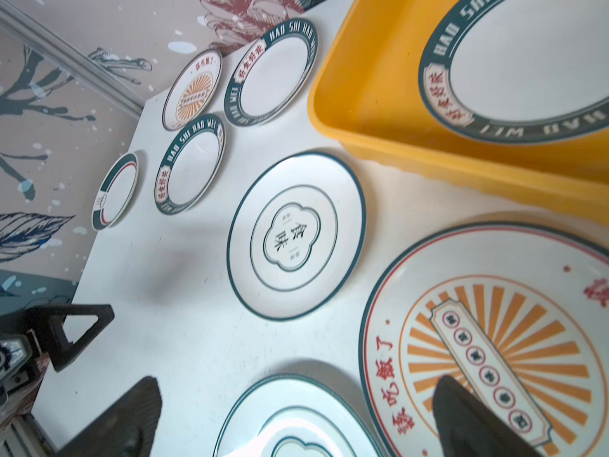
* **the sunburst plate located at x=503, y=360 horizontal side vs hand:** right
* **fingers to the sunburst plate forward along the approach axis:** 63 millimeters
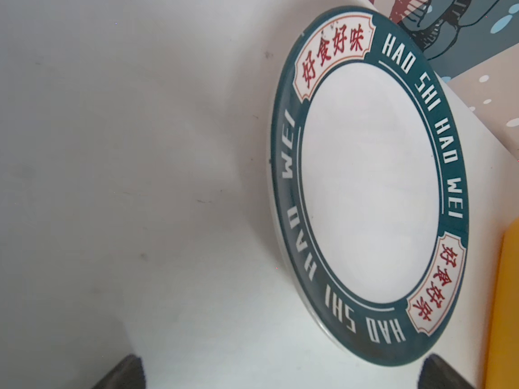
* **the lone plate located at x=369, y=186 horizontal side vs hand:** right
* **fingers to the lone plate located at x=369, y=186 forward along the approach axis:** 96 millimeters
